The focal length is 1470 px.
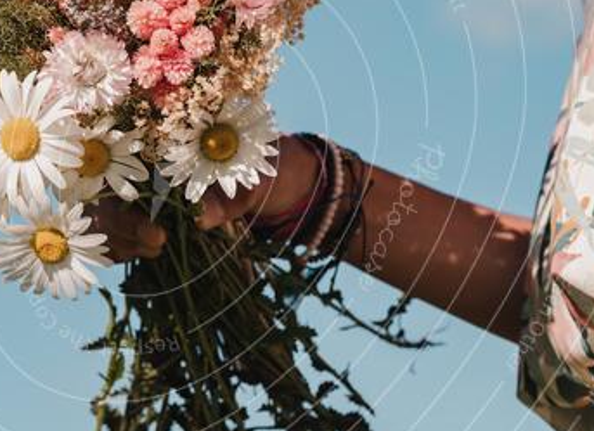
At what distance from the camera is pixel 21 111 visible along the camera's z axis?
2257 millimetres

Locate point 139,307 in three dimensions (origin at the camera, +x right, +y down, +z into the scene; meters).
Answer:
(-0.31, 0.18, 2.88)

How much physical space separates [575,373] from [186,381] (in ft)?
2.84

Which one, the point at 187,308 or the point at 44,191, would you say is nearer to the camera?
the point at 44,191

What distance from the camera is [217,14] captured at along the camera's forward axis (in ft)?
7.76

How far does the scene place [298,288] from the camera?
9.71 ft

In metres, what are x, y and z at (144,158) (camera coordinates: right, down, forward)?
(-0.25, -0.10, 2.45)

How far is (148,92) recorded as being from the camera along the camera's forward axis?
2.35 m

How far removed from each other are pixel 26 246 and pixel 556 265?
0.85 meters

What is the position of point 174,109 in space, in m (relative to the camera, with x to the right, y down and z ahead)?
(-0.19, -0.17, 2.31)

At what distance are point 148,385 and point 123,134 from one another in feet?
2.50

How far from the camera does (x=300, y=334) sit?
300 centimetres

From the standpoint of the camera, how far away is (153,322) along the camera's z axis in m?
2.90

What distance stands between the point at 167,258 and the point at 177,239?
0.18ft

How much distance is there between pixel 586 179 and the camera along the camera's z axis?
237cm

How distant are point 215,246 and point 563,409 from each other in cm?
72

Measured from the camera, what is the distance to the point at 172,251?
280 centimetres

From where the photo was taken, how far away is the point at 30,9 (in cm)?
229

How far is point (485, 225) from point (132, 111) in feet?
2.71

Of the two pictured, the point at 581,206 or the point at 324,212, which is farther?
the point at 324,212

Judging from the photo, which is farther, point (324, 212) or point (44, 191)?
point (324, 212)
